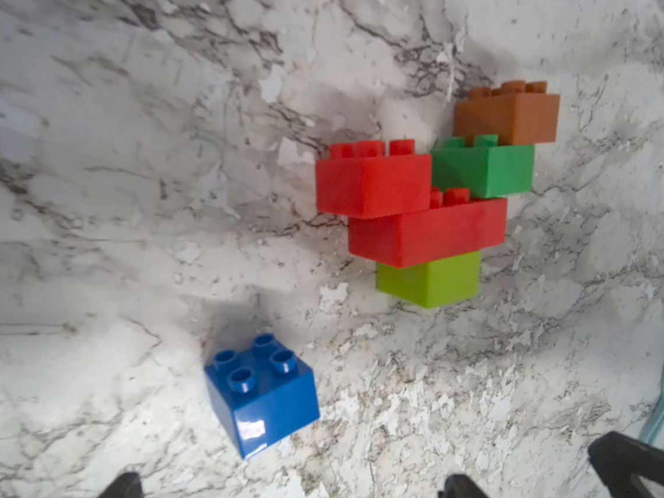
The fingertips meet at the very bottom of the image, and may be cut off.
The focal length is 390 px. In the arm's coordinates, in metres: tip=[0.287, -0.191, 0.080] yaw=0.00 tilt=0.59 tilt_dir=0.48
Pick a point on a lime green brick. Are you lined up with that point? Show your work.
Lime green brick: pixel (438, 282)
Going straight down, the gripper lands at: (226, 408)
Error right in the image ≈ 0.089 m
Error up in the image ≈ 0.030 m
Image right, in the arm's axes = (cos(yaw), sin(yaw)) = (cos(0.00), sin(0.00)) = (1.000, 0.000)
Image up, in the arm's axes = (-sin(yaw), cos(yaw)) = (0.000, 1.000)
Move = error right × image right + error up × image up = 0.089 × (1.000, 0.000) + 0.030 × (0.000, 1.000) = (0.089, 0.030) m
Goal = tip + move = (0.287, -0.191) + (0.089, 0.030) = (0.376, -0.161) m
Length of the move = √(0.089² + 0.030²) = 0.094 m
Lined up (within 0.02 m)? 0.094 ≥ 0.02, so no
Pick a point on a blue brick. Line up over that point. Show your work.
Blue brick: pixel (258, 380)
Going straight down, the gripper lands at: (226, 408)
Error right in the image ≈ 0.013 m
Error up in the image ≈ 0.004 m
Image right, in the arm's axes = (cos(yaw), sin(yaw)) = (cos(0.00), sin(0.00)) = (1.000, 0.000)
Image up, in the arm's axes = (-sin(yaw), cos(yaw)) = (0.000, 1.000)
Move = error right × image right + error up × image up = 0.013 × (1.000, 0.000) + 0.004 × (0.000, 1.000) = (0.013, 0.004) m
Goal = tip + move = (0.287, -0.191) + (0.013, 0.004) = (0.300, -0.187) m
Length of the move = √(0.013² + 0.004²) = 0.014 m
Lined up before the move (within 0.02 m)? 0.014 < 0.02, so yes
